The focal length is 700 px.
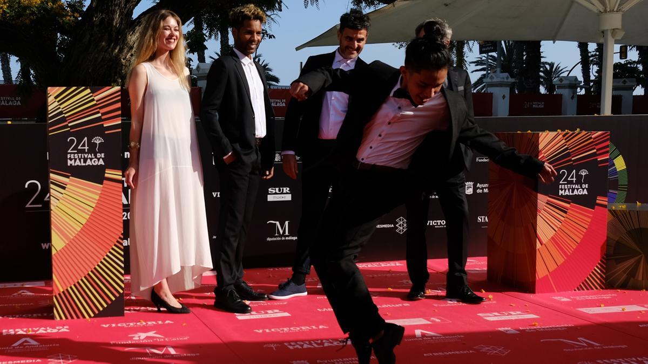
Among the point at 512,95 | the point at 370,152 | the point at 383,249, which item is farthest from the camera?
the point at 512,95

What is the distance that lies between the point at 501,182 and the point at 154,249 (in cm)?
262

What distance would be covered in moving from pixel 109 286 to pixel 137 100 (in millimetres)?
1153

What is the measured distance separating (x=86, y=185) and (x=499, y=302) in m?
2.82

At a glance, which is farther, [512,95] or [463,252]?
[512,95]

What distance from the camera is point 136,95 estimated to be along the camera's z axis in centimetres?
418

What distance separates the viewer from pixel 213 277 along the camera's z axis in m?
5.69

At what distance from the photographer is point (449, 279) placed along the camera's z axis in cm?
492

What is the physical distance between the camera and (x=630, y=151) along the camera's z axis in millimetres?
6918

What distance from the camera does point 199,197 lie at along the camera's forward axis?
441 cm

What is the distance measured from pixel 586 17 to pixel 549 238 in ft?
21.0

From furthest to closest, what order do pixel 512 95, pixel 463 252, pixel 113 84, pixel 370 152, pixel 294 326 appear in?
pixel 512 95 → pixel 113 84 → pixel 463 252 → pixel 294 326 → pixel 370 152

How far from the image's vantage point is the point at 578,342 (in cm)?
384

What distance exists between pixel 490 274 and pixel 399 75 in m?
2.71

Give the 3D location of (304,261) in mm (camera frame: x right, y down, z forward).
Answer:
(-141, 570, 5020)

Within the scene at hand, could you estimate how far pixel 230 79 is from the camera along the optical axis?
14.8 ft

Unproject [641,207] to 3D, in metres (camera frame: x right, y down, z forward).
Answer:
(2.43, 0.19, 5.36)

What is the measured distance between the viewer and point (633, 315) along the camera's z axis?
14.5 ft

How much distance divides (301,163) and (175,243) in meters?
2.07

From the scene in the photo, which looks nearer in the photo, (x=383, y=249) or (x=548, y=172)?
(x=548, y=172)

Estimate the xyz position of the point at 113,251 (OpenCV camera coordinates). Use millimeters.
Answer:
(-1297, 426, 4312)

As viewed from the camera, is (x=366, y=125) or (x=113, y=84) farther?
(x=113, y=84)

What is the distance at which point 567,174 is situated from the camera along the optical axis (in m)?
5.13
